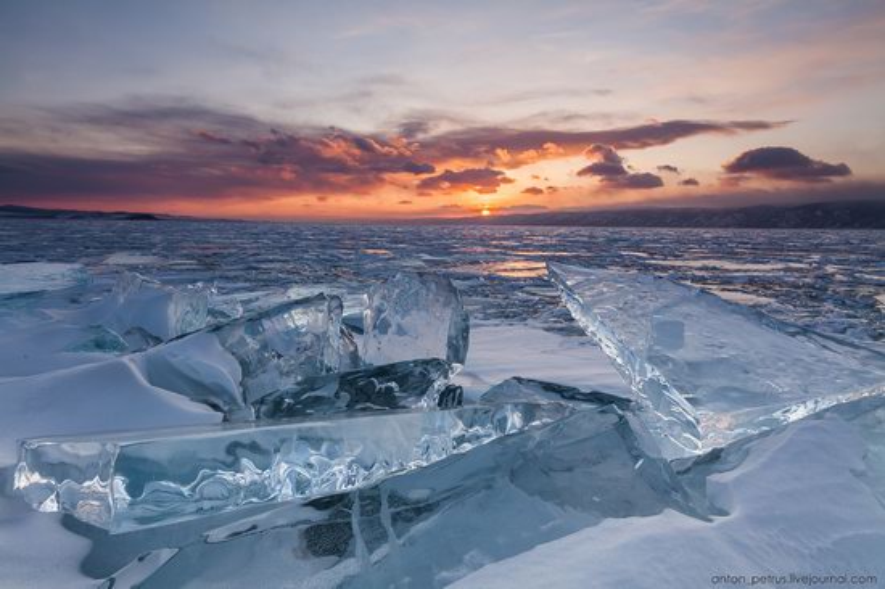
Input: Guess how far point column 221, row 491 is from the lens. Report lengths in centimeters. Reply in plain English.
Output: Its depth is about 126 centimeters.
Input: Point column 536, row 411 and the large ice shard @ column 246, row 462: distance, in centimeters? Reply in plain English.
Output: Roughly 65 centimeters in a straight line.
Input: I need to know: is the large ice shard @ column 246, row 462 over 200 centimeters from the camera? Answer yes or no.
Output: No.
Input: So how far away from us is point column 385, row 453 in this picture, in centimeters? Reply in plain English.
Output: It's about 133 centimeters away.
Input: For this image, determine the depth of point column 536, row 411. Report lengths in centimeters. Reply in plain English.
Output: Approximately 145 centimeters.
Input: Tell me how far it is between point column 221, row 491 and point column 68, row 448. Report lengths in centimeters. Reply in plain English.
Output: approx 32 centimeters
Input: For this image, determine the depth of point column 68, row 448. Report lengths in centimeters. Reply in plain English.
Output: 126 centimeters, roughly.
